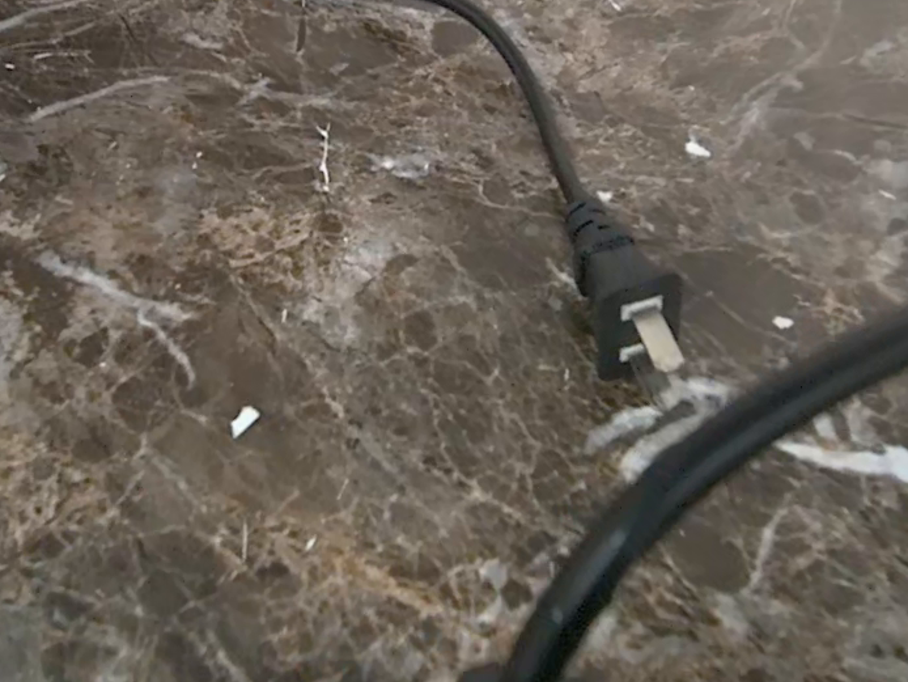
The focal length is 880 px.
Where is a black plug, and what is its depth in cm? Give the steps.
Pixel: (635, 293)
Edges: (586, 302), (680, 280)
Size in pixels = √((680 − 586)² + (302 − 280)²) = 97 px
True size ≈ 2.0 cm
Distance = focal length × true size / size in pixels = 880 × 2.0 / 97 = 18.1 cm
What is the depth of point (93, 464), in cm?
19.0
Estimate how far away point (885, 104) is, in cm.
25.3
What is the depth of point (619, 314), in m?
0.186
